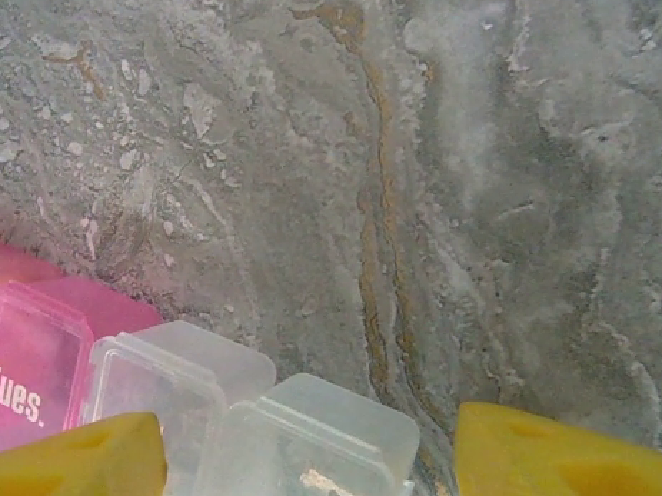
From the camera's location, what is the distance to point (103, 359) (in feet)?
0.32

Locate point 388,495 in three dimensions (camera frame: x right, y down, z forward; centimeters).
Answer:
(0.8, 3.6, 8.4)

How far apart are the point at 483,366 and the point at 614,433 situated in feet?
0.07

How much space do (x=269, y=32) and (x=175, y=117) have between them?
27mm

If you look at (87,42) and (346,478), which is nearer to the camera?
(346,478)

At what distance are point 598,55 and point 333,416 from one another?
0.07m

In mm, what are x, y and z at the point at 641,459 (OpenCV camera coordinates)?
(39, 27, 74)

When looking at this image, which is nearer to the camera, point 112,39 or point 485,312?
point 485,312

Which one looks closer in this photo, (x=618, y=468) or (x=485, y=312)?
(x=618, y=468)

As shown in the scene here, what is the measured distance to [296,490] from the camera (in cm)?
8.7

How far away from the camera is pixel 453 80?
0.10 m

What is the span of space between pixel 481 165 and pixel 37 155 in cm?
10.2

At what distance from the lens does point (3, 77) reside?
132 millimetres

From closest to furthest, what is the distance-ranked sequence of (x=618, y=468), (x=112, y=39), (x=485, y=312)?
(x=618, y=468), (x=485, y=312), (x=112, y=39)

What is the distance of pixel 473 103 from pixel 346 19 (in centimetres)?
2.8

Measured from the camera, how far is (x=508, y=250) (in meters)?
0.09

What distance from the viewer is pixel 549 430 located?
0.267 feet

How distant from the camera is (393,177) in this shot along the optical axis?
0.328 feet

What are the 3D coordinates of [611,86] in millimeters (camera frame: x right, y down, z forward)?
(43, -25, 87)

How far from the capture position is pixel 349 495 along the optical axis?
85mm

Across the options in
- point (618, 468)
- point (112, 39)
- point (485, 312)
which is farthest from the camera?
point (112, 39)

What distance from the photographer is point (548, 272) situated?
9.2 centimetres

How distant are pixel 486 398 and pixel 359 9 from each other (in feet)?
0.24
